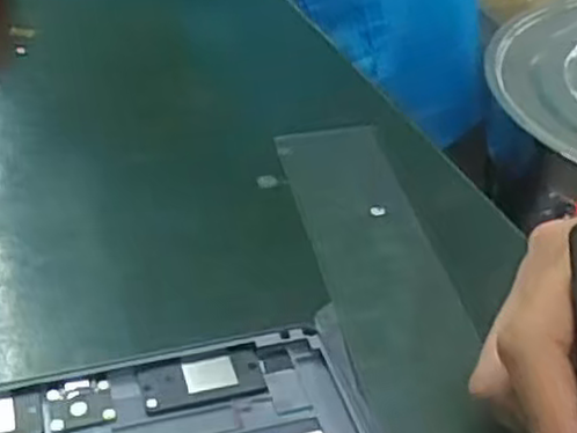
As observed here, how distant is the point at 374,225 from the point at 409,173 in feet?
0.143

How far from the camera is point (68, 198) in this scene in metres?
0.388

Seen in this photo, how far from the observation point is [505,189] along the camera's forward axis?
3.440 ft

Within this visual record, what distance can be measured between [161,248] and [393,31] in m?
0.653

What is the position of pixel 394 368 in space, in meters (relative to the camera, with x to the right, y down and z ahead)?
(0.039, 0.057, 0.317)

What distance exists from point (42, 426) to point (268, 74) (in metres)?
0.707

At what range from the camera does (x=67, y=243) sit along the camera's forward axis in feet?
1.187

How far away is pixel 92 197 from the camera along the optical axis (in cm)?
39.5

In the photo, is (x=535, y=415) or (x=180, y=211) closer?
(x=535, y=415)

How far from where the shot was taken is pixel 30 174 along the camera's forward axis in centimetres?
39.3

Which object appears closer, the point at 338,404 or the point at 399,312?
the point at 338,404

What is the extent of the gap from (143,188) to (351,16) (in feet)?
1.868

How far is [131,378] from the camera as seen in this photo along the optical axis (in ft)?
0.900

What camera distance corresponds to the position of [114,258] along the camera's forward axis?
35.9 cm

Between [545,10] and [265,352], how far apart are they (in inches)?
34.15

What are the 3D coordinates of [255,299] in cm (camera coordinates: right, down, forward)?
(-1.4, 3.5, 35.4)

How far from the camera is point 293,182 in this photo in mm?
399

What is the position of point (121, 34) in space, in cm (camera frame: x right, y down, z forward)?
(-17.0, -18.5, 85.2)

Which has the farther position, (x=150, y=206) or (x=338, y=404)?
(x=150, y=206)

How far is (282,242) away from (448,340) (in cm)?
8.7

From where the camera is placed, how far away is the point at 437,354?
0.322m

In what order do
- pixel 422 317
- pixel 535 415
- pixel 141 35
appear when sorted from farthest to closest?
pixel 141 35
pixel 422 317
pixel 535 415

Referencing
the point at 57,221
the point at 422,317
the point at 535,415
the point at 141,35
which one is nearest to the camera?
the point at 535,415
